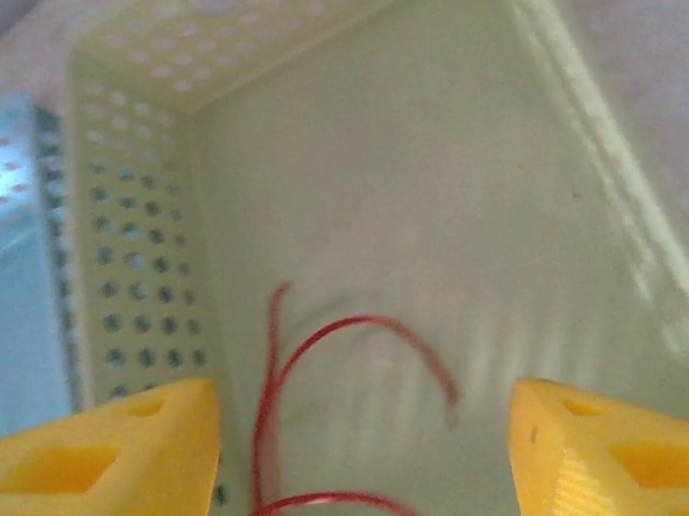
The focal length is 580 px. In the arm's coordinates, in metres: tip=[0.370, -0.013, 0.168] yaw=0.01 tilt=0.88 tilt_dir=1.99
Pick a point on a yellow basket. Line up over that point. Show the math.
Yellow basket: at (387, 134)
Where the gripper would land: (534, 396)
Offset right in the image ≈ -0.057 m
Offset up in the image ≈ 0.121 m
Image right, in the arm's axes = (cos(yaw), sin(yaw)) = (cos(0.01), sin(0.01)) = (1.000, 0.010)
Image up, in the arm's axes = (-sin(yaw), cos(yaw)) = (-0.010, 1.000)
Move = offset right * image right + offset up * image up = -0.057 * (1.000, 0.010) + 0.121 * (-0.010, 1.000) = (-0.058, 0.120) m
Target = tip + move = (0.370, -0.013) + (-0.058, 0.120) = (0.312, 0.107) m
Length of the move = sqrt((-0.058)^2 + 0.120^2) = 0.133 m
Already lined up (within 0.02 m)? 0.133 >= 0.02, so no
